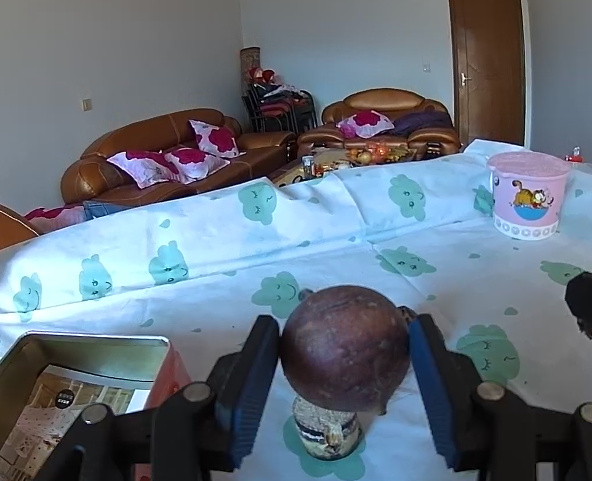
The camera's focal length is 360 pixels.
### Checking: how far is the spot at pixel [328, 76] from my camera right now?
393.8cm

### Is the spot at pixel [575, 136] nearer the camera than the spot at pixel [374, 431] is?
no

### How much distance separates the camera from the spot at pixel [113, 297]?
34.3cm

### If I drew a straight line from the spot at pixel [328, 76] to the spot at pixel [374, 431], how long would it be?
430.1cm

### nearer the camera? the spot at pixel [495, 388] or the spot at pixel [349, 62]
the spot at pixel [495, 388]

### distance from camera to the spot at pixel [231, 348]?
25.8cm

